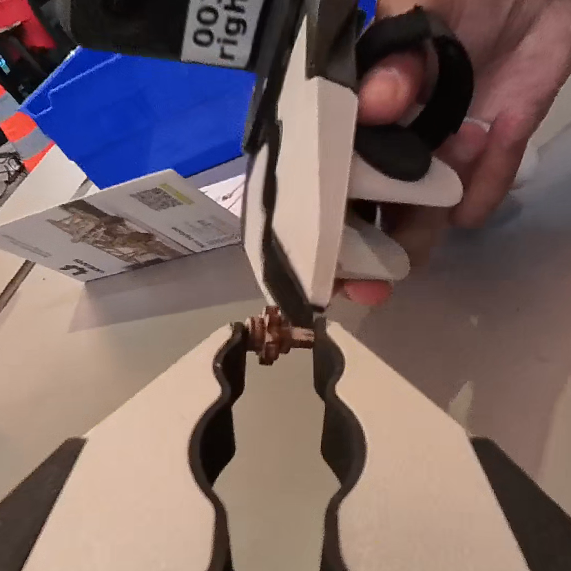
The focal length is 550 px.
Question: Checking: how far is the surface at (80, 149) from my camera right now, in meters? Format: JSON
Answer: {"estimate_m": 0.484}

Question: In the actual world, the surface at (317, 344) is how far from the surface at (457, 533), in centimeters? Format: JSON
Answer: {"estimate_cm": 6.1}

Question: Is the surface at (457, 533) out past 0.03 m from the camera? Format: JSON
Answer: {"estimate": true}

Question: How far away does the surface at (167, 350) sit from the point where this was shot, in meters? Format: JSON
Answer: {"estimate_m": 0.313}

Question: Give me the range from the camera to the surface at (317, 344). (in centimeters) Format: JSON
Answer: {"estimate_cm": 12.8}

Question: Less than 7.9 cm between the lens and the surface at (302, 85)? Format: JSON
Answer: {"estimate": false}

